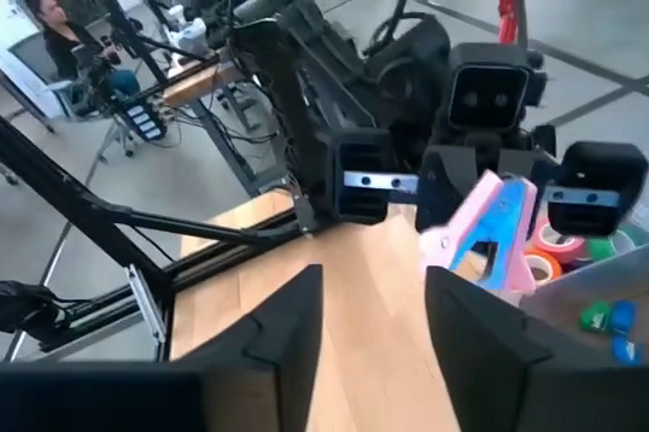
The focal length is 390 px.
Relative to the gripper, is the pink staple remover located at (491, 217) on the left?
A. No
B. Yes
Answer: A
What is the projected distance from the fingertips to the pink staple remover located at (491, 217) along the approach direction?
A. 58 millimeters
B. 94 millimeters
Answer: A
